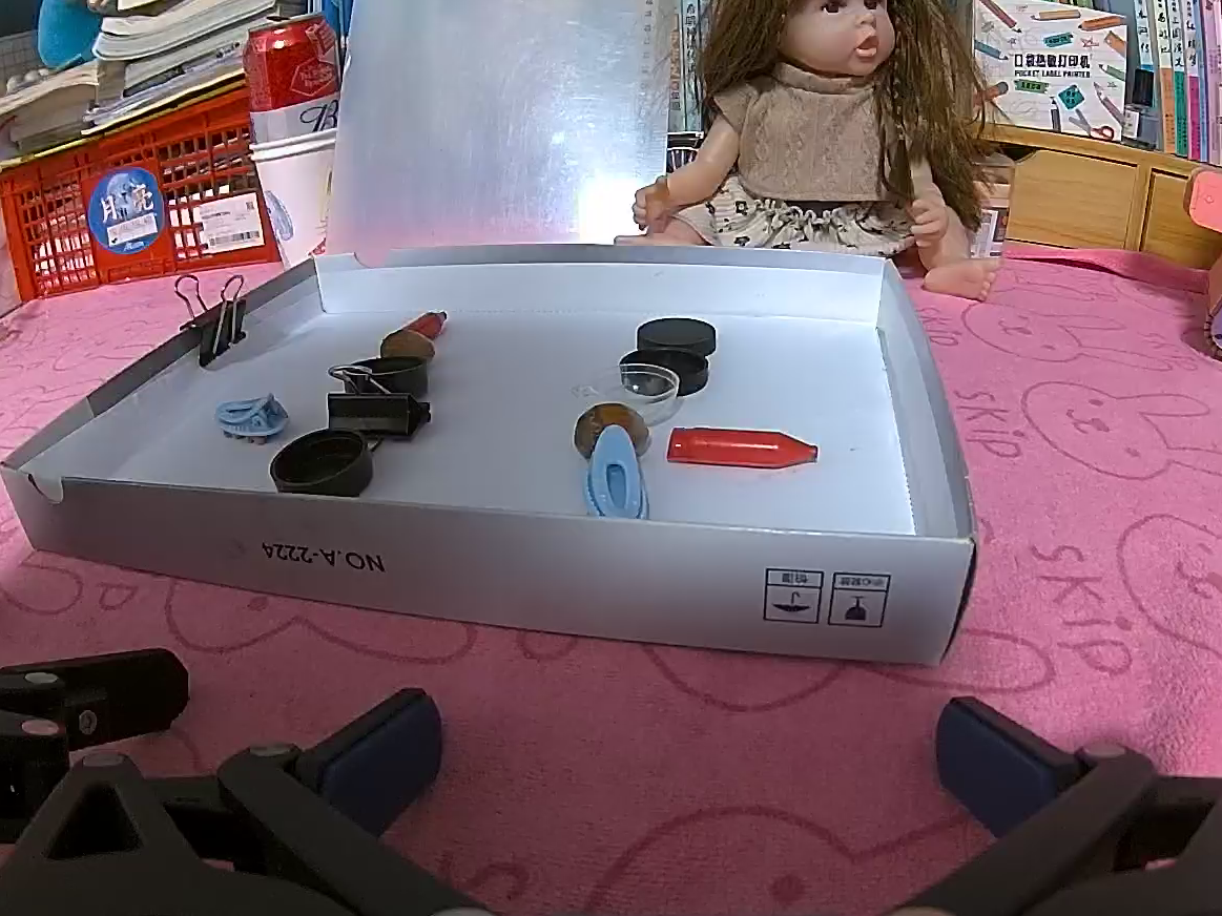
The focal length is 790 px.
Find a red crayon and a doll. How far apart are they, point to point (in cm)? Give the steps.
Red crayon: at (689, 446), depth ≈ 24.5 cm
Doll: at (835, 71), depth ≈ 39.3 cm
Gap in the image plane ≈ 24.7 cm
Depth gap = 39.3 − 24.5 = 14.8 cm
Distance = √(gap in the image plane² + depth gap²) = √(24.7² + 14.8²) = 28.8 cm
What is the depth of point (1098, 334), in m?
0.375
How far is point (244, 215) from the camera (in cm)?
51.4
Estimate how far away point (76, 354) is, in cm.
38.7
